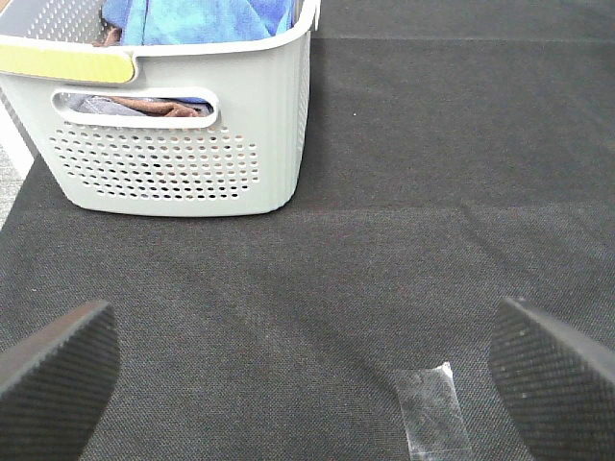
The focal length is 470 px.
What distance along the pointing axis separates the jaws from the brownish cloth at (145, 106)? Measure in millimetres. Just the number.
391
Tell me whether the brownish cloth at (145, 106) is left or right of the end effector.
left
